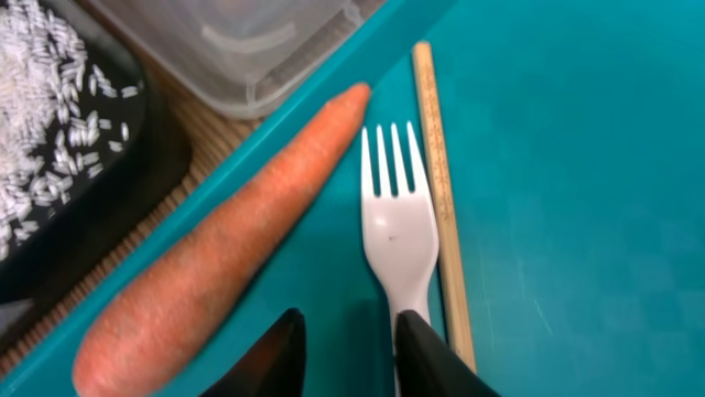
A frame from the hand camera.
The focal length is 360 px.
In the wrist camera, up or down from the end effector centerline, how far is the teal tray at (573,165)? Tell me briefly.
Looks like 2.7 cm up.
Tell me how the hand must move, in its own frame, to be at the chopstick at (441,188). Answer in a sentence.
The gripper should go 3.2 cm to the right, 2.1 cm up and 4.4 cm forward.
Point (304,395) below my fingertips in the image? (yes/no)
Yes.
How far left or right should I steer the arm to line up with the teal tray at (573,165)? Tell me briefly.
8.3 cm to the right, roughly.
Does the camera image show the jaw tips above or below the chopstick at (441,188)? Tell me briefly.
The jaw tips appear below the chopstick at (441,188) in the camera image.
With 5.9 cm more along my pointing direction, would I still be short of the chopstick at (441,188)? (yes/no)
No
